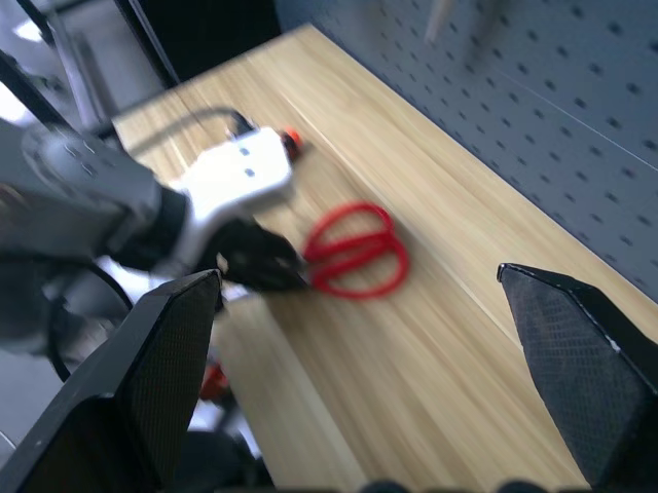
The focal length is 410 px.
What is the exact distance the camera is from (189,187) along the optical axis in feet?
0.814

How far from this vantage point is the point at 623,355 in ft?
0.207

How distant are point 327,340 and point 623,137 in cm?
23.7

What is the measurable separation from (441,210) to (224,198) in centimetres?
20.2

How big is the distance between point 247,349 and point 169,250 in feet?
0.382

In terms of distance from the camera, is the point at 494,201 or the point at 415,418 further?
the point at 494,201

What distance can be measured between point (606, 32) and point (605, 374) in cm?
22.9

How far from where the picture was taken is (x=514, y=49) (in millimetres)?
274

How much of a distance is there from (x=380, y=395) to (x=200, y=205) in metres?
0.179

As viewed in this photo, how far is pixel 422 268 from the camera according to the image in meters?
0.330

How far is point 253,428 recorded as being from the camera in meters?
0.290

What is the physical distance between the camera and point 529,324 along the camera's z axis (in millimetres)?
91

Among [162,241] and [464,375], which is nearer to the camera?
[162,241]

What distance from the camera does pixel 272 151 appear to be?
0.242 m

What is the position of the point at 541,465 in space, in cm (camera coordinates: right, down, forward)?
(13.6, 13.7, 25.1)

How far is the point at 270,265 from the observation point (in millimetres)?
295

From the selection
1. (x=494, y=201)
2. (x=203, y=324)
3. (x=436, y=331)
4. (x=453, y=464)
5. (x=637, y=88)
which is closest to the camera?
(x=203, y=324)

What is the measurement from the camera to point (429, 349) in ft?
0.973

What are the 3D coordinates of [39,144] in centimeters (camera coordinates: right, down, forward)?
(-13.6, -5.0, 19.1)

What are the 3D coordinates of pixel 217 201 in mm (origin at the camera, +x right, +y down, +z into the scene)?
(-62, -26, 233)

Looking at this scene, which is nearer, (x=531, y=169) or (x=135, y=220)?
(x=135, y=220)

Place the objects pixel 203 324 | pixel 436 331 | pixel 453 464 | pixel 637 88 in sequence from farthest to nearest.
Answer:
pixel 436 331, pixel 453 464, pixel 637 88, pixel 203 324
